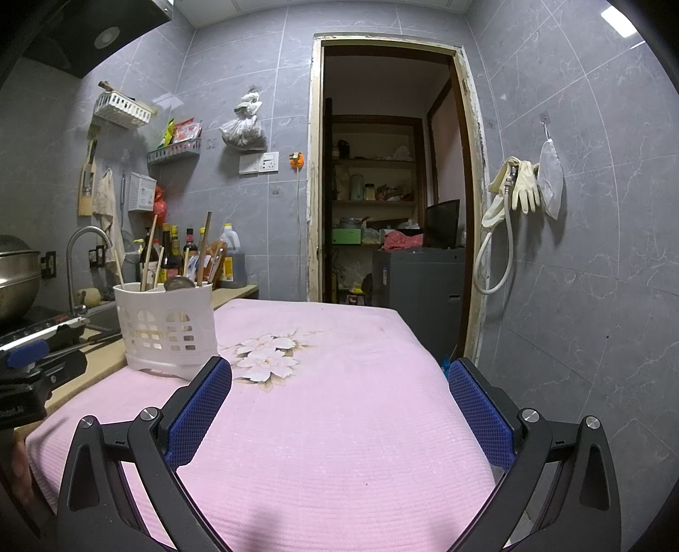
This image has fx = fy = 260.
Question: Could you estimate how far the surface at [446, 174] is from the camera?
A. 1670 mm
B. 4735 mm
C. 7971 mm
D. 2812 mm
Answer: A

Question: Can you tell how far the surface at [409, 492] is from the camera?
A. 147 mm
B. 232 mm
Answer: A

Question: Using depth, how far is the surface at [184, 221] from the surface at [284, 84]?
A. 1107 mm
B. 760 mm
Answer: B

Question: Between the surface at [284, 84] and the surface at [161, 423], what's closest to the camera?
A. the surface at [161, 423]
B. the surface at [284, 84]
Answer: A

